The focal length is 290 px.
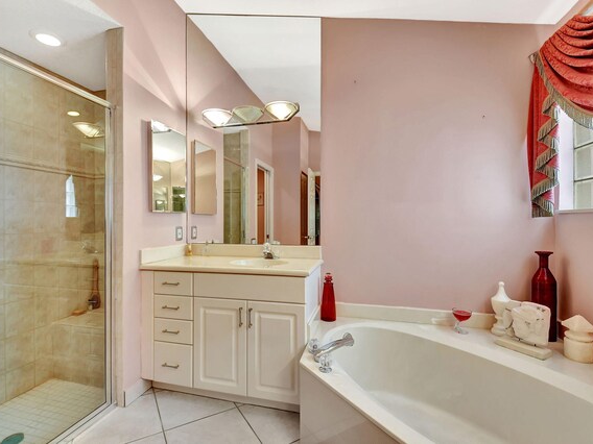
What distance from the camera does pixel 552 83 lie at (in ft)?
5.37

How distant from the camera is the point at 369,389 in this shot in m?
1.75

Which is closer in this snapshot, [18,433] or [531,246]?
[18,433]

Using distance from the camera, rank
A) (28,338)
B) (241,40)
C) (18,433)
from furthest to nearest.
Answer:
(241,40) → (28,338) → (18,433)

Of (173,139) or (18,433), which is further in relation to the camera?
(173,139)

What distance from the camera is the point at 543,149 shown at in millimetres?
1726

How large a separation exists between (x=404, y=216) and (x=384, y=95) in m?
0.85

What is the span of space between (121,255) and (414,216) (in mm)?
1878

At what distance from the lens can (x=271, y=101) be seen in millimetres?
2123

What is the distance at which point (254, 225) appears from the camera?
7.24 ft

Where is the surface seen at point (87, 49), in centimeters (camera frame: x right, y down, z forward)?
(-134, -110, 178)

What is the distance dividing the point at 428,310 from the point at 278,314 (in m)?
1.05

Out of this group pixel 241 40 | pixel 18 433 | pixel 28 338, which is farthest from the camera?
pixel 241 40

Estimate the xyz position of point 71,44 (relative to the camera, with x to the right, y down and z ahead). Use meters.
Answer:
(-1.40, -1.11, 1.73)

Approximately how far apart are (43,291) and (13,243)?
38cm

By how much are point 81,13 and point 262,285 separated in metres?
1.78

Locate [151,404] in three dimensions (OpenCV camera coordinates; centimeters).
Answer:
(-87, 110, 168)

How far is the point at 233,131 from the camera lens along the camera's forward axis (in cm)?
225

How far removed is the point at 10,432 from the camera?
54.1 inches

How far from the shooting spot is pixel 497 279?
1901mm

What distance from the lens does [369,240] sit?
2.03m

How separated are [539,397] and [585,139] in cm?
144
